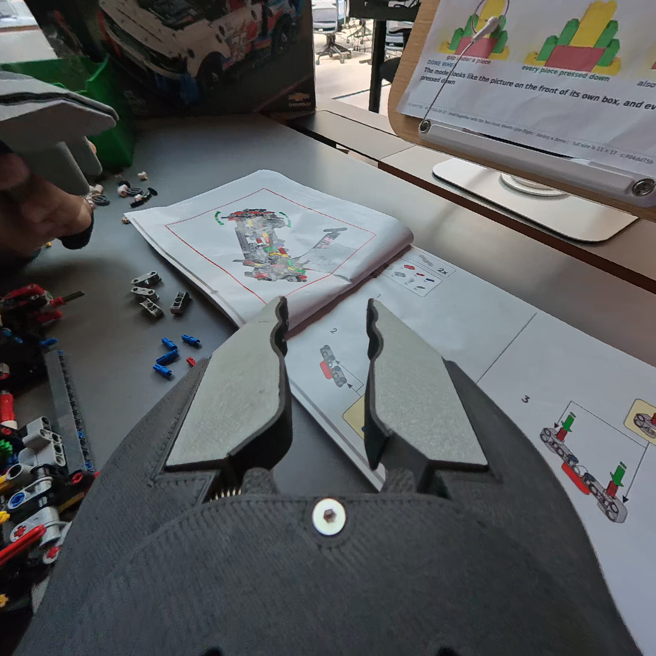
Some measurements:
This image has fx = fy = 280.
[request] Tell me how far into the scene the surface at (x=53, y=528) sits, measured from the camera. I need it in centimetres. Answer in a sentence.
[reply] Measured from the camera, the surface at (x=53, y=528) is 12.9 centimetres away.
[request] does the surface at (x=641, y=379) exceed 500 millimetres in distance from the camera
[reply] no
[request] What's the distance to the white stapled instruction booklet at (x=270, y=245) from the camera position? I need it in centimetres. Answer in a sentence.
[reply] The camera is separated from the white stapled instruction booklet at (x=270, y=245) by 27.5 centimetres.
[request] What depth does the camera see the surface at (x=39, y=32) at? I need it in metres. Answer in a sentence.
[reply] The camera is separated from the surface at (x=39, y=32) by 0.515 metres.
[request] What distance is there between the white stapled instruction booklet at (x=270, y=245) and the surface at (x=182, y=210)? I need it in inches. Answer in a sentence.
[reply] The white stapled instruction booklet at (x=270, y=245) and the surface at (x=182, y=210) sit about 5.3 inches from each other.
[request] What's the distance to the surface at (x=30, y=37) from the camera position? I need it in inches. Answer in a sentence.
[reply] Seen from the camera, the surface at (x=30, y=37) lies at a depth of 20.1 inches.
